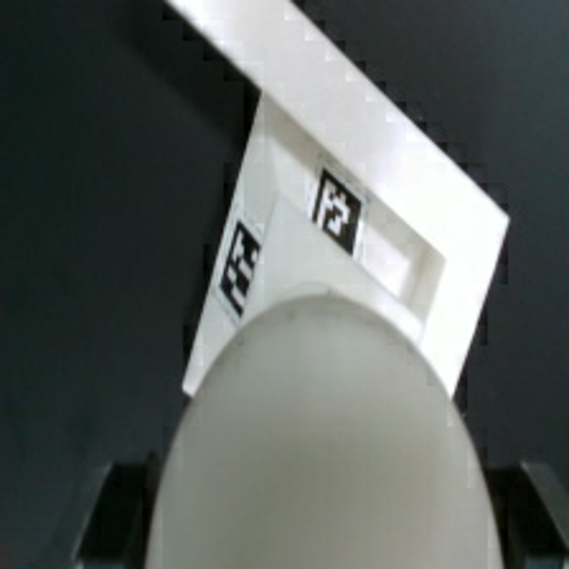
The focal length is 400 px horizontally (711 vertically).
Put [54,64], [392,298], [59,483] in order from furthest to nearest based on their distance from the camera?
[59,483] → [54,64] → [392,298]

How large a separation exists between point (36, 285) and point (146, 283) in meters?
0.051

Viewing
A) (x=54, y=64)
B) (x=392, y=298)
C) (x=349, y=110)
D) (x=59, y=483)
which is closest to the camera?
(x=392, y=298)

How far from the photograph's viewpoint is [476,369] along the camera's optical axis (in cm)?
20.6

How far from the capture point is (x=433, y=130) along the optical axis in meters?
0.191

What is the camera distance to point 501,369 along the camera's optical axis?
20.7 cm

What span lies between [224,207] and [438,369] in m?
0.105

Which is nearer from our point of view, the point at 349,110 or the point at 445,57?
the point at 349,110

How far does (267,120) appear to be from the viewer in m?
0.175

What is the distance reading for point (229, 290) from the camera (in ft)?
0.587

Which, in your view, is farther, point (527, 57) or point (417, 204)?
point (527, 57)

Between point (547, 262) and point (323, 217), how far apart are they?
0.117 metres

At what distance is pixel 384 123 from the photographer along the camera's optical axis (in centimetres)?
15.9

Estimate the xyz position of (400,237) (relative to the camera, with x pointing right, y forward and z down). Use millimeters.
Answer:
(50, 181, -11)

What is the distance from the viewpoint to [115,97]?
0.600 ft

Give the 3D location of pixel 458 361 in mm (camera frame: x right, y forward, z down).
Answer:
(74, 174, 20)

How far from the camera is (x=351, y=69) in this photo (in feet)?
0.511

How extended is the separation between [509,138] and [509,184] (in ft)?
0.040

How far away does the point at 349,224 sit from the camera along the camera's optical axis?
178mm

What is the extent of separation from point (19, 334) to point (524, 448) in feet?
0.844

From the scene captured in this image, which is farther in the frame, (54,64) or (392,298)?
(54,64)

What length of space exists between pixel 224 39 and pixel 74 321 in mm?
109

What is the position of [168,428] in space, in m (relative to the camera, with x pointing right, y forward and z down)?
(-0.060, 0.202, 0.042)
